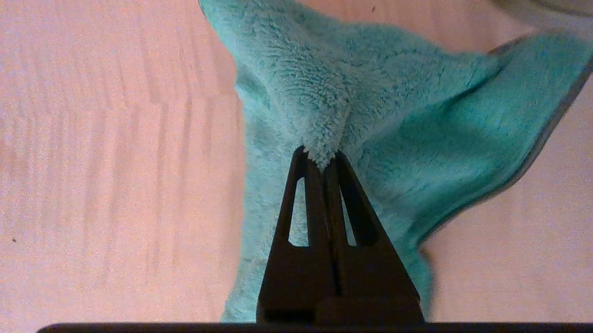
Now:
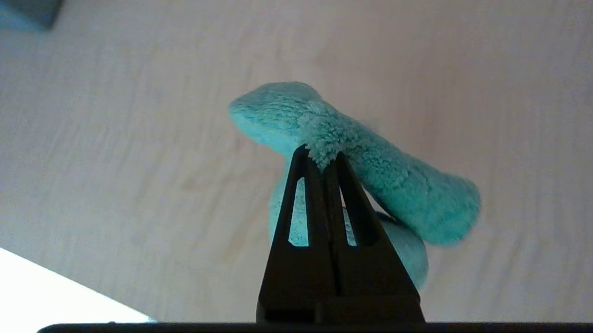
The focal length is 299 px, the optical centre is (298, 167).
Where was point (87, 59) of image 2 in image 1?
out of view
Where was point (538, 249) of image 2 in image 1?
[206, 106]
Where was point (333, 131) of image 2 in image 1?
moved
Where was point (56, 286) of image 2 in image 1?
out of view
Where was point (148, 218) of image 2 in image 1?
out of view
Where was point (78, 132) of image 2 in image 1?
out of view
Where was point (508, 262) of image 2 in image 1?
[181, 133]
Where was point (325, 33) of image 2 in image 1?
out of view
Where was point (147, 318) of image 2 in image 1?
out of view
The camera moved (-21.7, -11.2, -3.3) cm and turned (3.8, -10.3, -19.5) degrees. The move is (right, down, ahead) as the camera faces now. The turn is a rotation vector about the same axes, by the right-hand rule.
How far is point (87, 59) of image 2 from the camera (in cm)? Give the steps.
Match in image 1: out of view, so can't triangulate
Depth ~ 42.3 cm
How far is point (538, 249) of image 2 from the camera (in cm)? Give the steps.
Match in image 1: (206, 106)
Lens distortion: small
Corrected for the turn = (206, 106) rotated by (-3.8, 10.3, 19.5) degrees = (283, 111)
Disparity in x = 283 - 538 = -255 px
Pixels from centre = 283 - 298 = -15 px
Depth = (focal length * move right - pixels from centre * move ahead) / disparity = (299 * (-21.7) - (-15) * (-3.3)) / (-255) = (-6488.3 - 49.5) / (-255) = -6537.8 / (-255) = 25.6 cm
